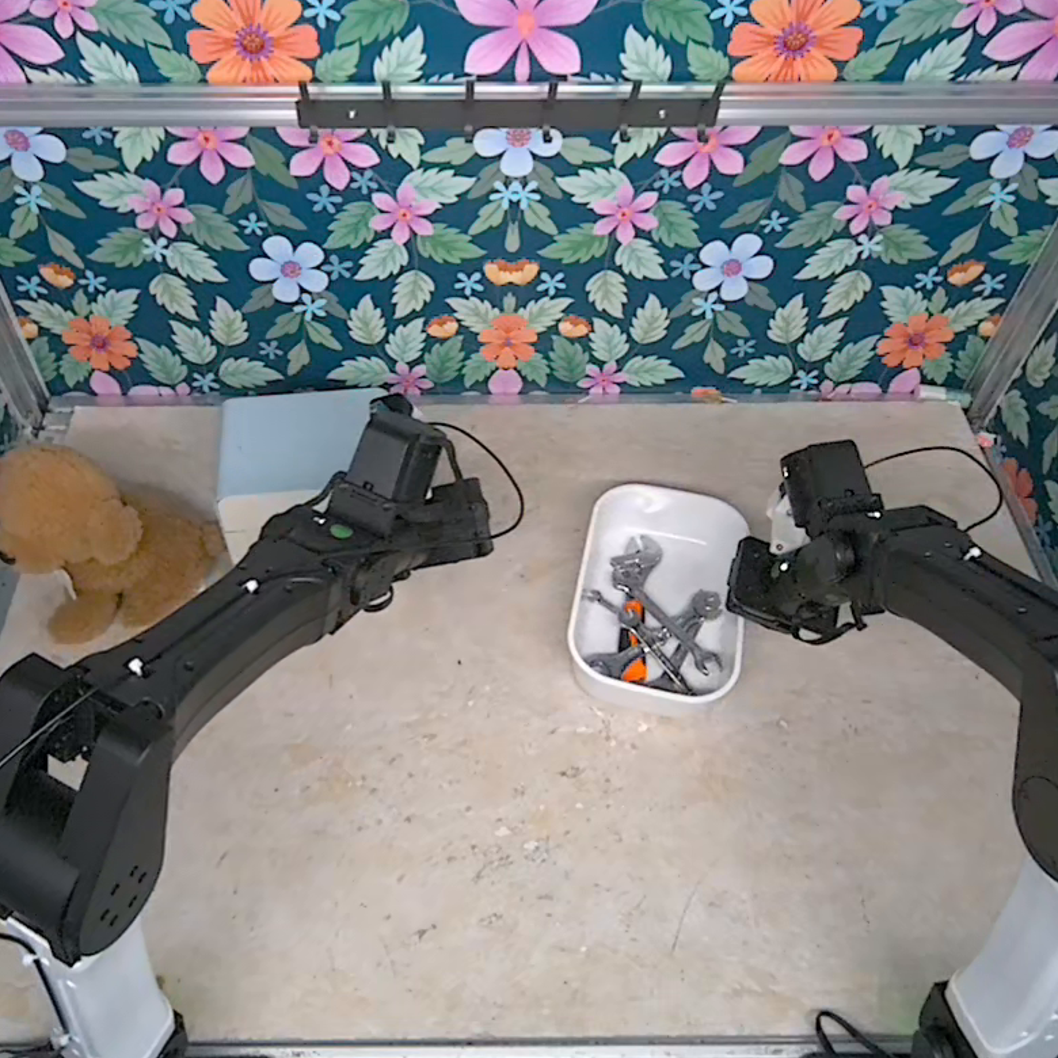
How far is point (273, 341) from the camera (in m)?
1.201
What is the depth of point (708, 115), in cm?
93.8
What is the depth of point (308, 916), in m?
0.852
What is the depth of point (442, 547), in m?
0.820
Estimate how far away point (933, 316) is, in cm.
118.0
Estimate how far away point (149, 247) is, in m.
1.095
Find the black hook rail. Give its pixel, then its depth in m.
(387, 114), 0.948 m
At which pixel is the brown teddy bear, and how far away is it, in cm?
(45, 507), 89.7 cm
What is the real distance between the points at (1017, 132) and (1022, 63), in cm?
7.6
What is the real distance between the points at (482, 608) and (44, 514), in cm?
43.8
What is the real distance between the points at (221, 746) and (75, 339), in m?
0.547
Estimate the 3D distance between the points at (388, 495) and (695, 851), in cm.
44.7
